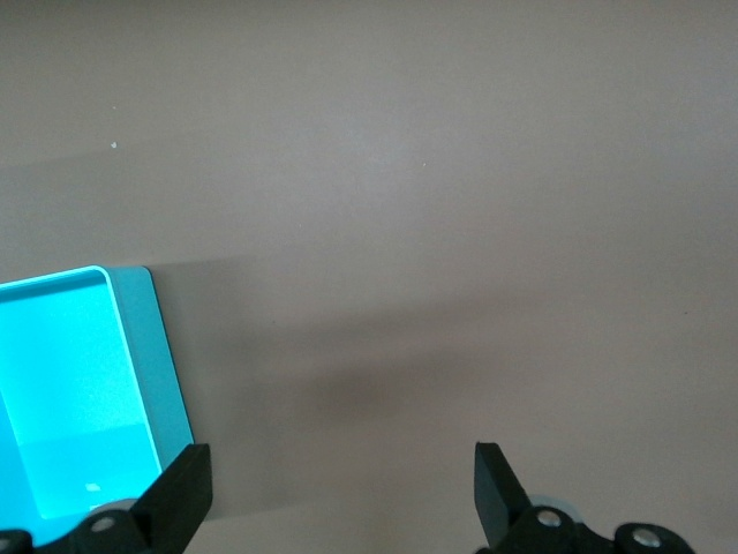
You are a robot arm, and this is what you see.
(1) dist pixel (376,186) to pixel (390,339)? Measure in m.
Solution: About 0.188 m
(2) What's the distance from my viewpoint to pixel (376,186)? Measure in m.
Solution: About 0.533 m
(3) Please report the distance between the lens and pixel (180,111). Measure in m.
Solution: About 0.520 m
